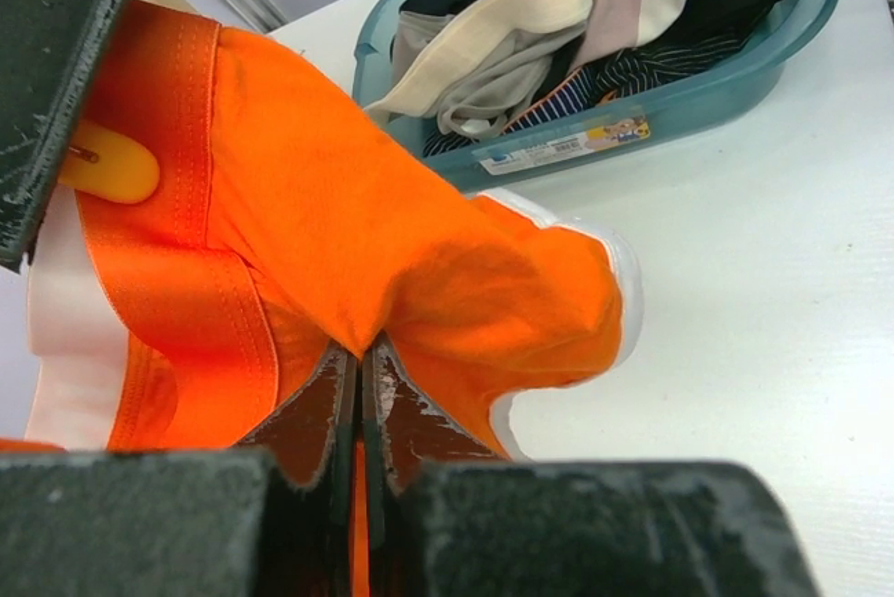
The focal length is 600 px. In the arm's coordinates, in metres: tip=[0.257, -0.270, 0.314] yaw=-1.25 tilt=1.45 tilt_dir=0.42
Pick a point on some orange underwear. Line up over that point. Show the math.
Orange underwear: pixel (356, 211)
Going straight down, the gripper lands at: (362, 342)
Error right in the image ≈ 0.015 m
Error up in the image ≈ 0.019 m
Image right, in the arm's axes = (cos(yaw), sin(yaw)) = (cos(-1.25), sin(-1.25)) = (0.315, -0.949)
Image up, in the arm's axes = (-sin(yaw), cos(yaw)) = (0.949, 0.315)
Move = error right · image right + error up · image up = 0.015 · (0.315, -0.949) + 0.019 · (0.949, 0.315) = (0.023, -0.008) m
Target = tip + move = (0.257, -0.270) + (0.023, -0.008) = (0.280, -0.278) m
Distance to move = √(0.023² + (-0.008)²) = 0.024 m
Lined up before moving (within 0.02 m)? 0.024 ≥ 0.02, so no
